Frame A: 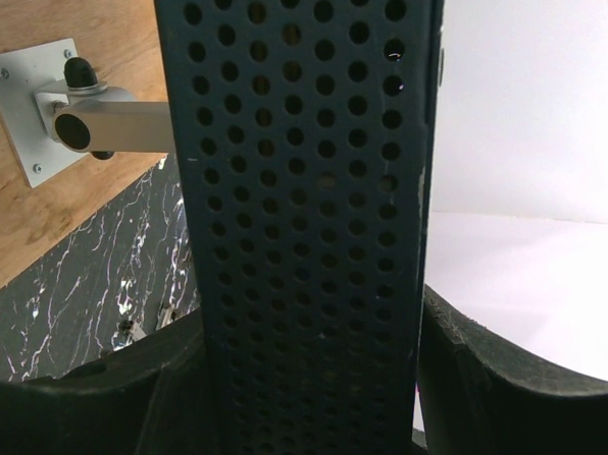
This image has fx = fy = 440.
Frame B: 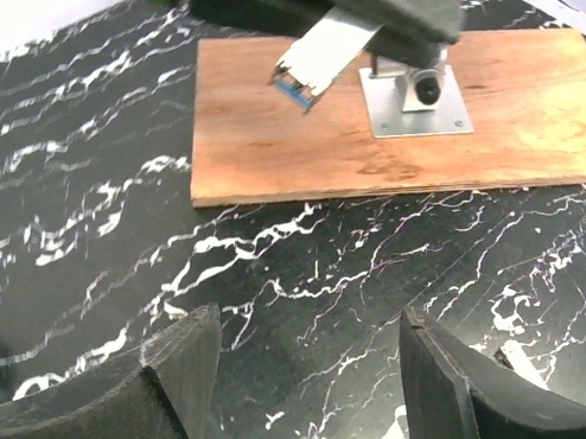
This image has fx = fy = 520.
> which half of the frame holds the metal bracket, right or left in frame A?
left
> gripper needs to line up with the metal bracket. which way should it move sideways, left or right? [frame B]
right
